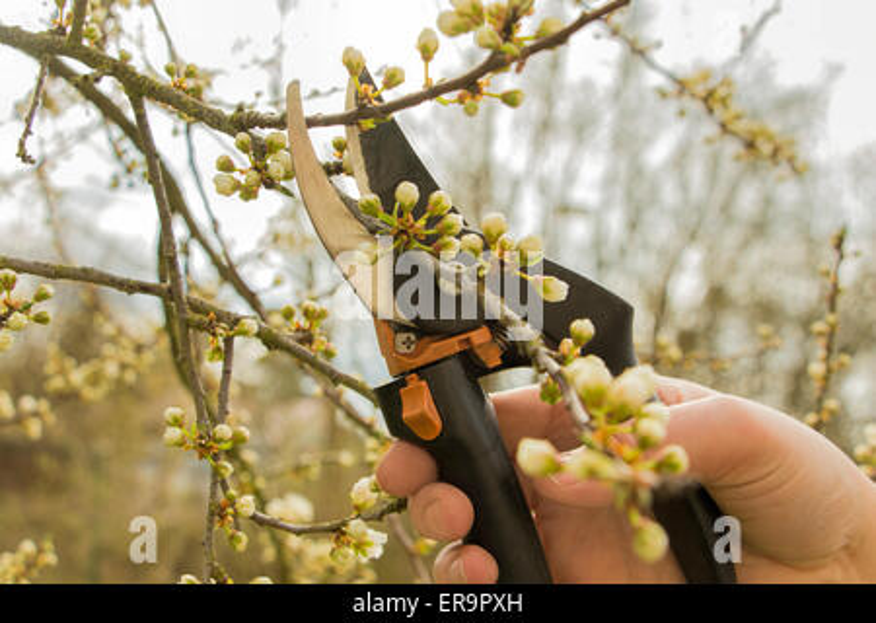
If I'm looking through this camera, how far away is the black handle of shears @ x=475, y=466 in centimetres? Format: JSON
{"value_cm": 23.1}
If I'm looking through this camera, how far away is the thin twig @ x=32, y=111 in centimetres? Format: JSON
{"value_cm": 23.0}
If I'm looking through this camera, how far away is the curved blade of shears @ x=337, y=219 in centimetres? Format: JSON
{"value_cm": 22.7}
If I'm looking through this camera, how far away is the pruning shears @ x=470, y=355 in centimetres? Format: JSON
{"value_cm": 24.1}
If I'm looking through this camera, how far away is point x=456, y=382 in centimetres? Format: JSON
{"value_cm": 23.1}
If I'm looking through this camera, how far away is point x=263, y=129 in centimetres? Format: JSON
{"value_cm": 21.8}
Point x=363, y=503 — depth in centimetres? Format: JSON
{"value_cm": 24.7}
Along the viewing direction, how far away is point x=511, y=37 in centimetres? Format: JSON
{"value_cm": 18.1}
